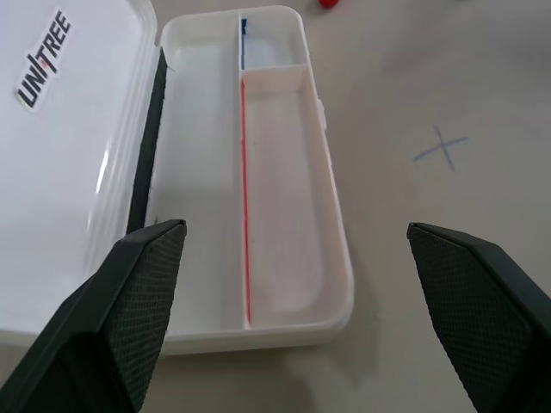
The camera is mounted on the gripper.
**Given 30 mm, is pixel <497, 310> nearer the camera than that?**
No.

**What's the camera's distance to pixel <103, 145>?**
148 mm.

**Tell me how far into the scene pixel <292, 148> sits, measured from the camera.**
184 mm.

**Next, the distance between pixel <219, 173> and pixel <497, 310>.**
136 mm.

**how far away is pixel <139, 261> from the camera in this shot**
69 mm.

